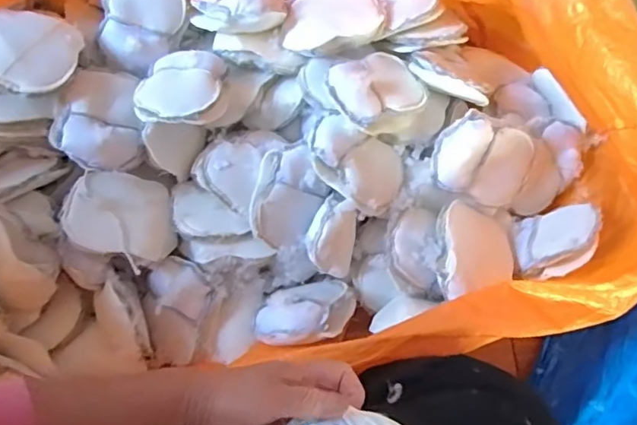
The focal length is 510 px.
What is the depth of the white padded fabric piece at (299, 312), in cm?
84.0
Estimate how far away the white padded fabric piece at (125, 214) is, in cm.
83.8
